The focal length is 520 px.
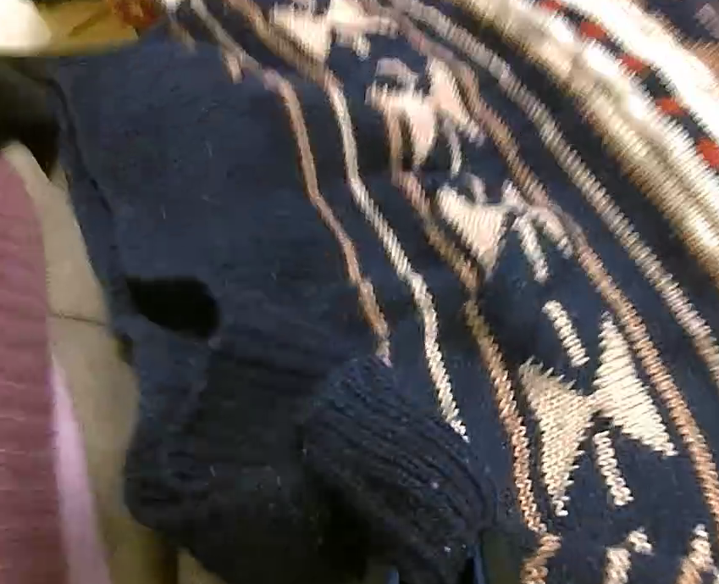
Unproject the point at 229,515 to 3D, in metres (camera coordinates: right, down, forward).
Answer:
(-0.025, 0.040, 0.088)

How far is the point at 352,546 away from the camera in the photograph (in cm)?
9.0

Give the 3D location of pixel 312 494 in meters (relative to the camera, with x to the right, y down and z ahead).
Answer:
(-0.009, 0.036, 0.090)

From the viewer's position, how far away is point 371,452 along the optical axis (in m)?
0.089

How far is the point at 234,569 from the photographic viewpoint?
9.2 centimetres

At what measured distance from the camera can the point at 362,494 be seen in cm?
8.6

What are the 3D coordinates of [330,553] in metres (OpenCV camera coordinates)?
(-0.006, 0.049, 0.090)

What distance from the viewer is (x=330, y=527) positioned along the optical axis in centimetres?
9.0

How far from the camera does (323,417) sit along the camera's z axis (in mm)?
93

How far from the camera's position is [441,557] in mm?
81

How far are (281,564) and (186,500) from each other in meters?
0.022

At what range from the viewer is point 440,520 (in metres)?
0.084

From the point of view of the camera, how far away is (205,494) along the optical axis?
0.090 m
